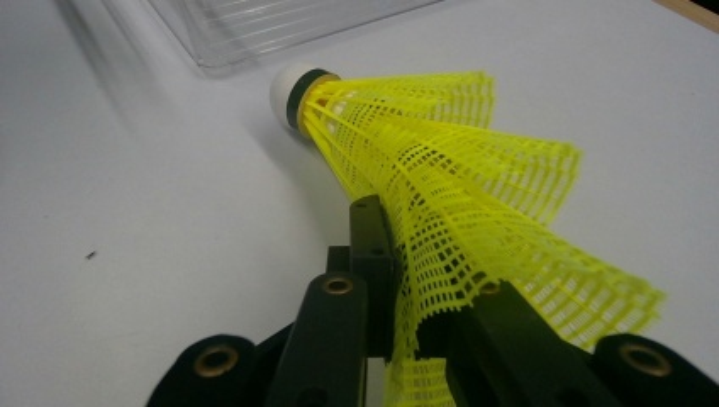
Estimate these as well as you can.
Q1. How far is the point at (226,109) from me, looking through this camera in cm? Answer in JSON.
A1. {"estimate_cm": 16.4}

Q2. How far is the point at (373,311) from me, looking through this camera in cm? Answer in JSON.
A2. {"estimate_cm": 7.5}

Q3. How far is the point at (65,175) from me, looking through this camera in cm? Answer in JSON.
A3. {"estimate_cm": 13.5}

